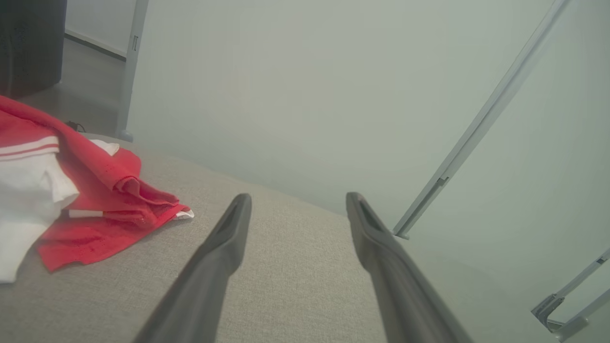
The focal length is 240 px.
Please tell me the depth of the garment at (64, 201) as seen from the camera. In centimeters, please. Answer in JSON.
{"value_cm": 18.4}
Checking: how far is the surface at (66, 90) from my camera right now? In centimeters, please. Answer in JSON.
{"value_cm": 130.9}
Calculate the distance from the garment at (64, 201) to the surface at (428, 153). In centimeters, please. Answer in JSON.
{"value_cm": 83.9}
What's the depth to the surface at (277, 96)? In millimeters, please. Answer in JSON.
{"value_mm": 673}
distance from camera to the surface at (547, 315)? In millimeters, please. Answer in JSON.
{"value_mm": 1064}
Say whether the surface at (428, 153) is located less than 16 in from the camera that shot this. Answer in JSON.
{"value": false}
